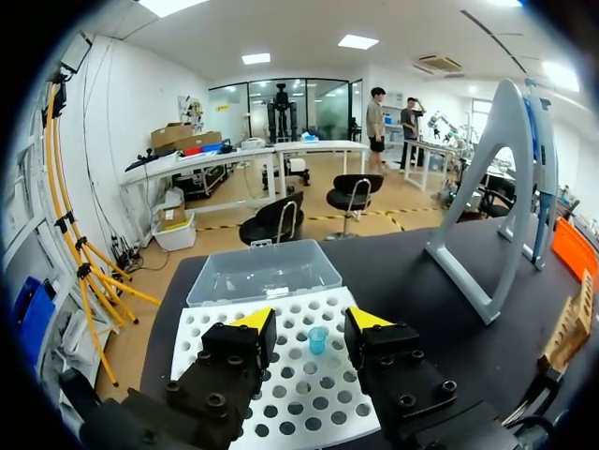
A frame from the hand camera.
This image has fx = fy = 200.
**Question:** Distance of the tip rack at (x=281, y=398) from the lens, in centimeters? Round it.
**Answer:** 8 cm

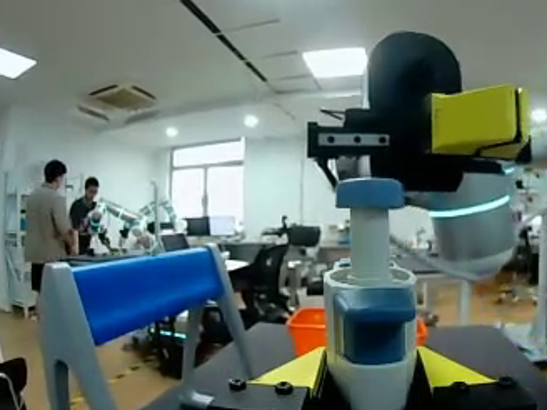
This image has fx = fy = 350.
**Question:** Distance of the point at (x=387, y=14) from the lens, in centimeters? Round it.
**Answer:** 241 cm

